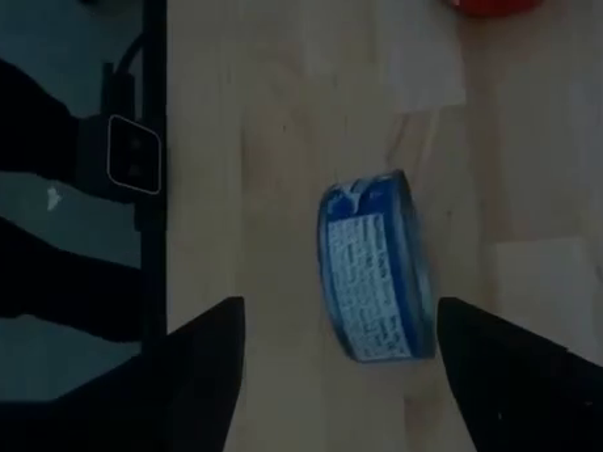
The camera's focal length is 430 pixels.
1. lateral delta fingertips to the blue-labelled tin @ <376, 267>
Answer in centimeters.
Right by 1.5 centimeters.
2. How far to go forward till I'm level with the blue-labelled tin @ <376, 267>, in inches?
Around 1.4 inches.
